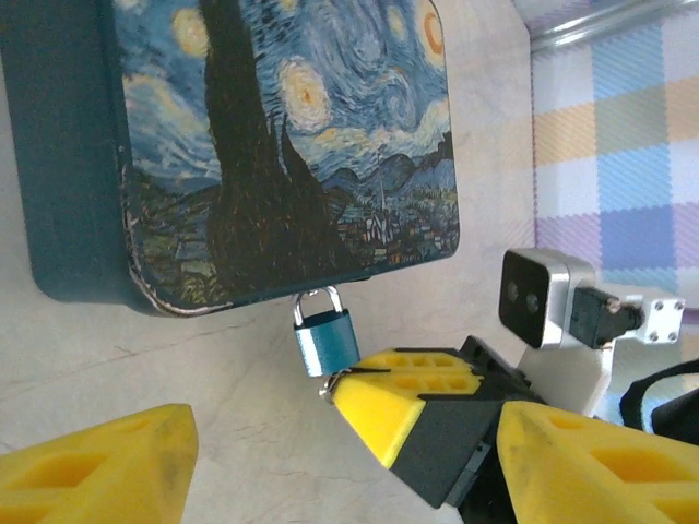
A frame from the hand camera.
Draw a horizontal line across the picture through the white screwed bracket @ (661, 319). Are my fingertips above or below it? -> Below.
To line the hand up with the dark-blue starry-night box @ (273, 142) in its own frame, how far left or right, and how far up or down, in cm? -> 2.1 centimeters left, 5.0 centimeters up.
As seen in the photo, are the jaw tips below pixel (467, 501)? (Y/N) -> N.
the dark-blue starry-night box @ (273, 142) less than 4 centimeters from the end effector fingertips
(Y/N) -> N.
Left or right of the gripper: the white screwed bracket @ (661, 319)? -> Right.
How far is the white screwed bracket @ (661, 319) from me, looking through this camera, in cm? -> About 17.6 centimeters.
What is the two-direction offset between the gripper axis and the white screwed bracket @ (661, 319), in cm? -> 13.1 centimeters right, 2.6 centimeters down.
